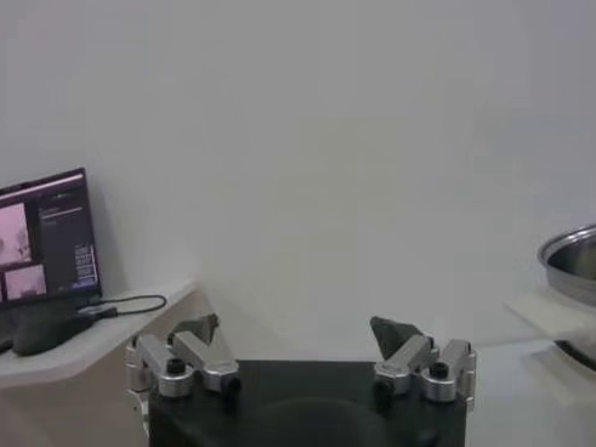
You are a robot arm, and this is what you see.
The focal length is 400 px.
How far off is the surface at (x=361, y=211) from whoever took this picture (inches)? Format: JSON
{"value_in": 28}
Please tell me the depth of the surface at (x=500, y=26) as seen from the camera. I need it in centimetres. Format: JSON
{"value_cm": 64}
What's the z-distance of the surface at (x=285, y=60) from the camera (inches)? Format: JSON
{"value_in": 28}
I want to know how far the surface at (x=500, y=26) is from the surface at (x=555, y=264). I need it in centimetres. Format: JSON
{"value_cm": 42}
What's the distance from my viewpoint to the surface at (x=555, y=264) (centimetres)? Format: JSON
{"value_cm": 41}
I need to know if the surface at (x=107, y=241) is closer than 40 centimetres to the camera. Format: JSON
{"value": false}
